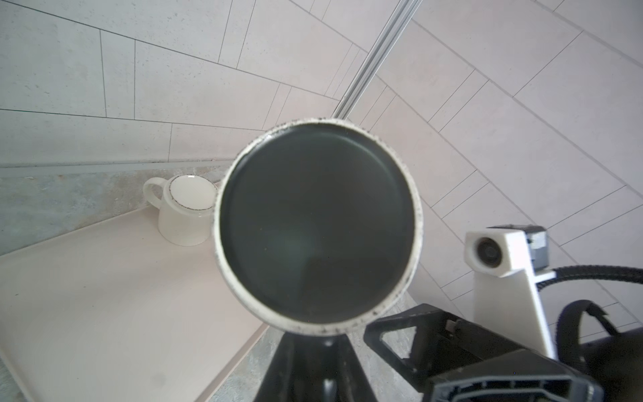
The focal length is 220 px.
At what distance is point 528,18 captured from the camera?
16.66 inches

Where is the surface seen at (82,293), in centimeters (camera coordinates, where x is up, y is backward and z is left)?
(-9.3, -27.0, 27.7)

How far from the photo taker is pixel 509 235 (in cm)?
17.4

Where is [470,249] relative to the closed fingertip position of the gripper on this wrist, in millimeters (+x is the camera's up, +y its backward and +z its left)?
(18, -107, -143)

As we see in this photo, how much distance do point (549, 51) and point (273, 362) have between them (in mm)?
650

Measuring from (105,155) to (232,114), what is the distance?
23.9 cm

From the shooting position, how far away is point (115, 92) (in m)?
0.346

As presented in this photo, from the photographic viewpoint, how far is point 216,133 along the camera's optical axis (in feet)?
1.661

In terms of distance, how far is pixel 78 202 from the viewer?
330 mm

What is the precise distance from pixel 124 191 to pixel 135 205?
0.032 metres

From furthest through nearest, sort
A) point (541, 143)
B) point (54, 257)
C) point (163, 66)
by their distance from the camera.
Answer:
1. point (541, 143)
2. point (163, 66)
3. point (54, 257)

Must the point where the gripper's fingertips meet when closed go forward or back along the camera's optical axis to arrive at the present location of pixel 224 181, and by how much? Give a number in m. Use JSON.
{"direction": "back", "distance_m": 0.017}

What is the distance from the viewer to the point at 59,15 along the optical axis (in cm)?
26.4

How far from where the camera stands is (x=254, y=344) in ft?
1.090

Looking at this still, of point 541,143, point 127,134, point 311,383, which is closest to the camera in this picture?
point 311,383

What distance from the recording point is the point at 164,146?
45.6cm

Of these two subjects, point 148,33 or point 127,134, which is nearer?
point 148,33

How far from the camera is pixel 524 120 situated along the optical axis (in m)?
0.449

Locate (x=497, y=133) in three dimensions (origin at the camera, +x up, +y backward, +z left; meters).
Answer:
(0.155, -0.479, -0.396)

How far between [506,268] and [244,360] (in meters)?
0.322

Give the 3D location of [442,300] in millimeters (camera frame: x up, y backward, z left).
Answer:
(-232, -619, -361)

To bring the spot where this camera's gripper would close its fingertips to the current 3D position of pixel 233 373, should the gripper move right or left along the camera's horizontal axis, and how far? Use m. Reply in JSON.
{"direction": "left", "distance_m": 0.105}

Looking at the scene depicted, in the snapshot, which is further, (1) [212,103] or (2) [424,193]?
(2) [424,193]

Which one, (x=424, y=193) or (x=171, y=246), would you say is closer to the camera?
(x=171, y=246)

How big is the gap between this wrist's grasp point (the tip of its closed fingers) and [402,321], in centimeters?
13.8

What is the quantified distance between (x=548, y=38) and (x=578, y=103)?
12.4 cm

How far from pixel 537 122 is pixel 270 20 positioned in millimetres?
539
